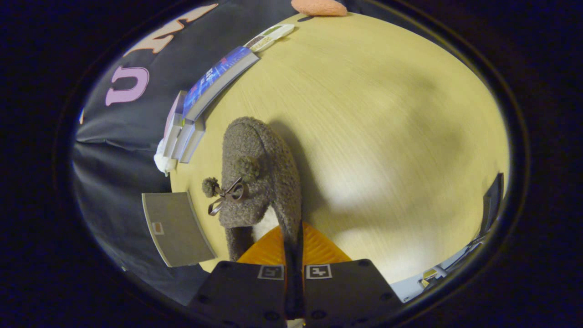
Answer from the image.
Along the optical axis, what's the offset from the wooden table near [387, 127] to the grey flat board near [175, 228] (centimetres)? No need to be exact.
15

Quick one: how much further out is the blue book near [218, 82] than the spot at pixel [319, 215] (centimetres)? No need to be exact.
9

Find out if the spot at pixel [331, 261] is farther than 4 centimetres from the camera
Yep

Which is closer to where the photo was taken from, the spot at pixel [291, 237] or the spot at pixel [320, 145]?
spot at pixel [291, 237]

